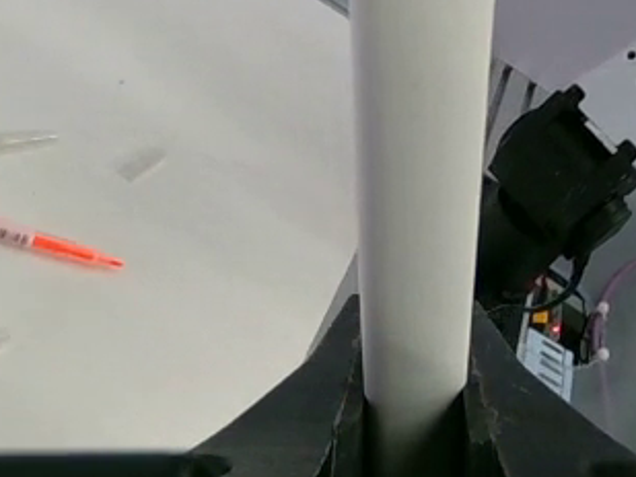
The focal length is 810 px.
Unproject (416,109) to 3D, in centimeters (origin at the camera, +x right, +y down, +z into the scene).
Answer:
(0.9, -1.1, 6.9)

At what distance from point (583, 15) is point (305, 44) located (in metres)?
0.279

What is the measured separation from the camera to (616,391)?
1.798ft

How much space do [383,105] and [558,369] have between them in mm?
506

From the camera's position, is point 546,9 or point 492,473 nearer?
point 492,473

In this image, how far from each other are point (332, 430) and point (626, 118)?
0.404 meters

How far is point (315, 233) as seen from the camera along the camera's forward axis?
52.6 centimetres

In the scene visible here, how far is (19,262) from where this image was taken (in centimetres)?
42.2

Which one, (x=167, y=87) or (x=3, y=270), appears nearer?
(x=3, y=270)

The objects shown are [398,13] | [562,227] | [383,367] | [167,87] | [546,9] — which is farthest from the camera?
[546,9]

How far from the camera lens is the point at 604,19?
735 mm

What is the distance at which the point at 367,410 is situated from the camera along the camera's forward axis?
0.331ft

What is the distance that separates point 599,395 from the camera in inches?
21.16

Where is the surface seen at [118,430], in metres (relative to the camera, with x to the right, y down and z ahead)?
(-0.090, 0.088, 0.386)

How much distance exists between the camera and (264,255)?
49.4 cm

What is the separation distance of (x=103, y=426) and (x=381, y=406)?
31.2 cm

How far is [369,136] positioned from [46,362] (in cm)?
35.2

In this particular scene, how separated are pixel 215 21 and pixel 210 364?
1.013 feet

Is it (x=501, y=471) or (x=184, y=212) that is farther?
(x=184, y=212)

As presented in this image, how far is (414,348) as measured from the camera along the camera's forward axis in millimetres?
89

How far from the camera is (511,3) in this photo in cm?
75.6

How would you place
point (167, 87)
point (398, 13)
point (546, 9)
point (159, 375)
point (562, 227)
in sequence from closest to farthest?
point (398, 13), point (159, 375), point (562, 227), point (167, 87), point (546, 9)

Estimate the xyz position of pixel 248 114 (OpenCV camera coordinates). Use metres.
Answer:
(-0.048, -0.088, 0.575)
